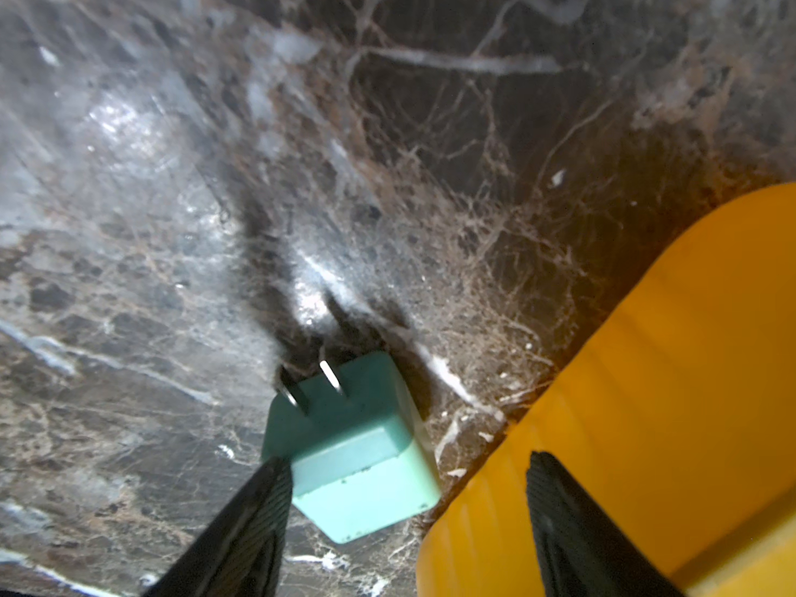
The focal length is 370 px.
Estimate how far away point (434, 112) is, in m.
0.084
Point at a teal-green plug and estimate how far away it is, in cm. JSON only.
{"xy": [349, 433], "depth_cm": 9.5}
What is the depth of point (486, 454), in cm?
15.3
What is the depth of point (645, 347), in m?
0.105
